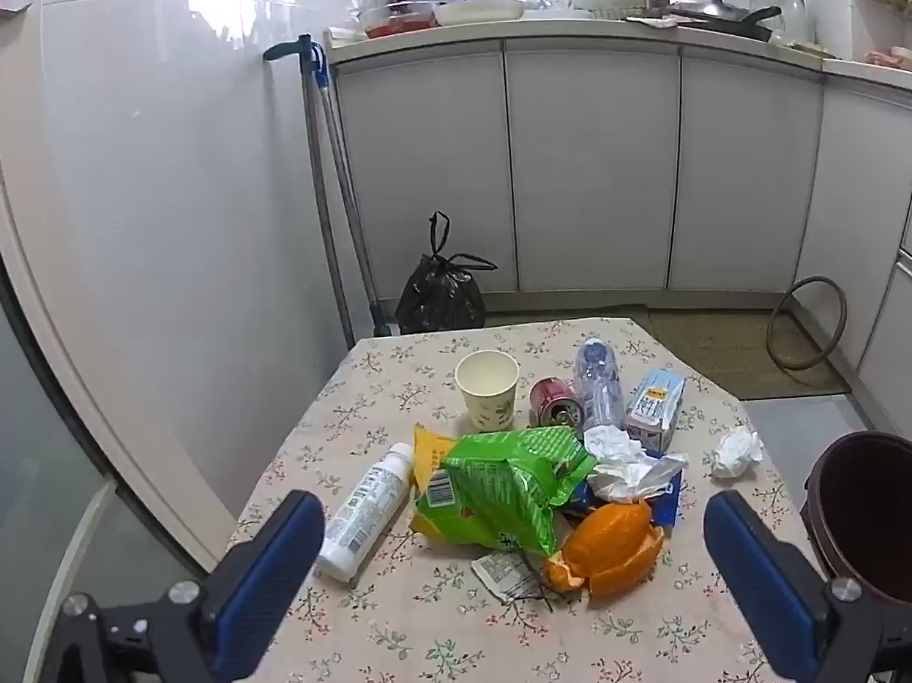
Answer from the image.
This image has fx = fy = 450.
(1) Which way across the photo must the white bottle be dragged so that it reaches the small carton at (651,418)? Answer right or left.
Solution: right
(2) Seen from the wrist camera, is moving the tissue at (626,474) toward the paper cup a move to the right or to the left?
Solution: left
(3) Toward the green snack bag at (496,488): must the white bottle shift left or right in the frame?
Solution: right
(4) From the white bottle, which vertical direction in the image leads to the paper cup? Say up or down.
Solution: up
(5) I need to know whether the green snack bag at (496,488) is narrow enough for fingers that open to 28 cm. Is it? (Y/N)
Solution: Y
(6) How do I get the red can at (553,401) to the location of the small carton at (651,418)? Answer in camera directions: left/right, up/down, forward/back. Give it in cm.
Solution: right 11.7 cm, down 2.3 cm and forward 3.0 cm
